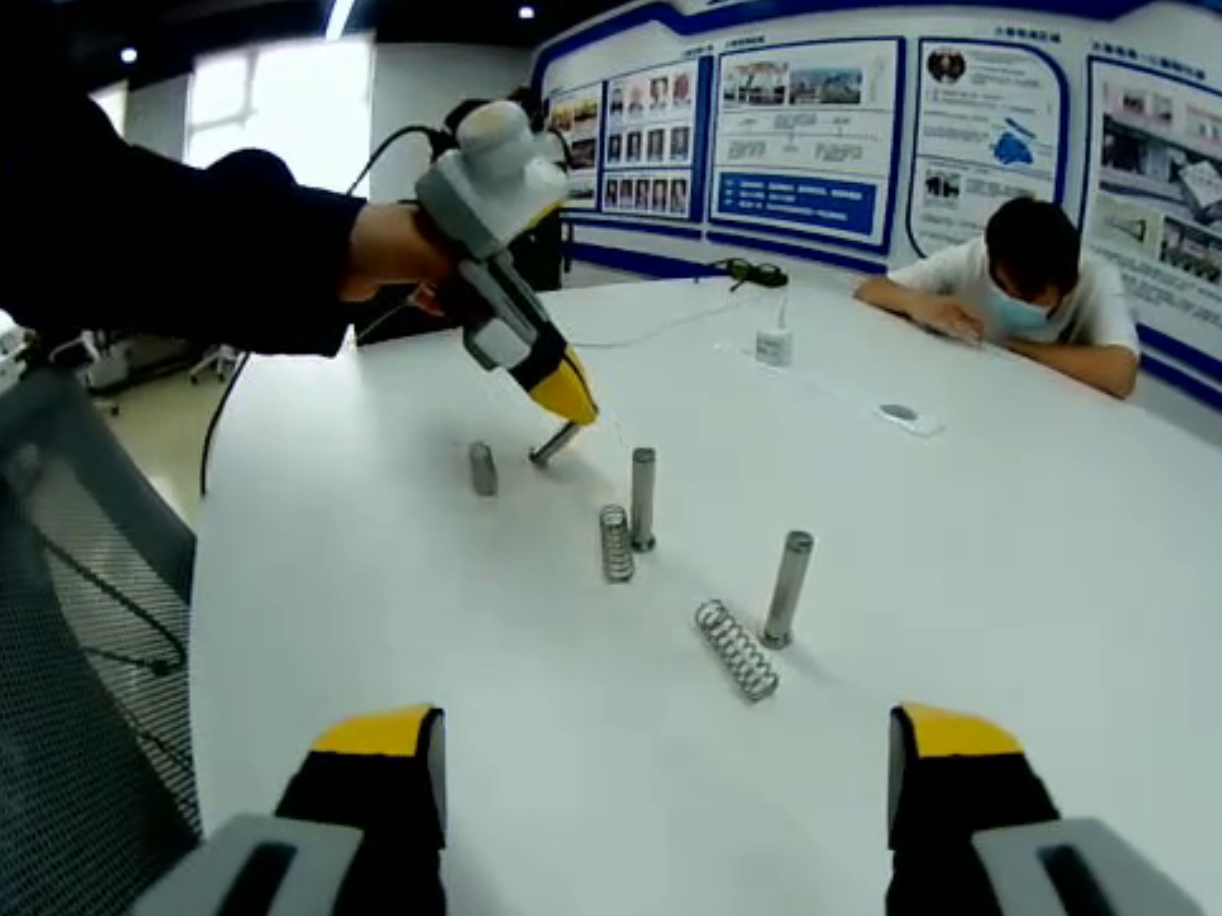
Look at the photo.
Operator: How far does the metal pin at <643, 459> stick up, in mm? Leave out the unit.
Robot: 56
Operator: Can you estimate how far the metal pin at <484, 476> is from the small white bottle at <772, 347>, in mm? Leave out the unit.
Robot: 373
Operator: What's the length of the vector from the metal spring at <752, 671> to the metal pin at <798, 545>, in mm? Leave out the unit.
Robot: 55
